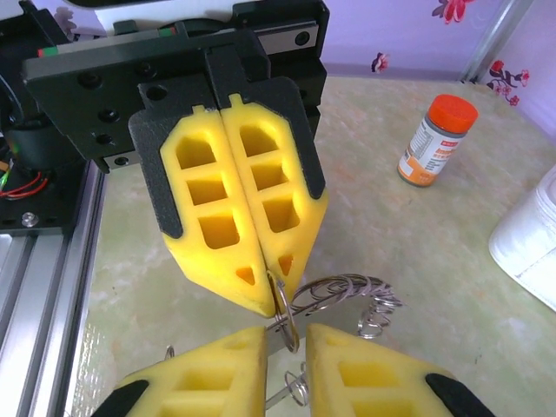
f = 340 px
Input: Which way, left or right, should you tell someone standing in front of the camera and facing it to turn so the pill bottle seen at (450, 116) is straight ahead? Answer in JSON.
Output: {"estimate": "left"}
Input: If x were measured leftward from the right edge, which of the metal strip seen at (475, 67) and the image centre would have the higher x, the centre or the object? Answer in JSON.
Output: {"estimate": "the centre"}
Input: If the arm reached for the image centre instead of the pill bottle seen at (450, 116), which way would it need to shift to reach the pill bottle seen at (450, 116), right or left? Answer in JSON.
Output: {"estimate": "right"}
